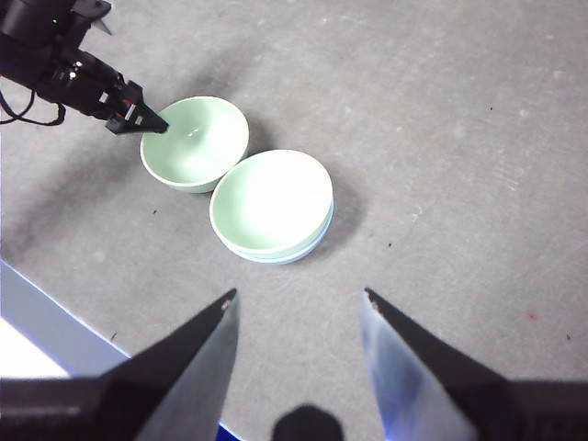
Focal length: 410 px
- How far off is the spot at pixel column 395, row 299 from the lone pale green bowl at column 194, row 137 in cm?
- Approx. 33.7 centimeters.
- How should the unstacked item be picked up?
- Pinch its rim with one finger inside and one outside, then lift it straight up gently.
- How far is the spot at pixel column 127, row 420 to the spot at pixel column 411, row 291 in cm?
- Approx. 41.6 centimeters.
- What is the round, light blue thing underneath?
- It is a bowl with a pale green one stacked in it.
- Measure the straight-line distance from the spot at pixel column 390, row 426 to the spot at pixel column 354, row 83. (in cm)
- Approx. 55.0 centimeters.
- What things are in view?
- Two pale green bowls, a light blue bowl under one of them, a grey surface, a black robotic gripper at the upper left, and dark gripper fingers at the bottom.
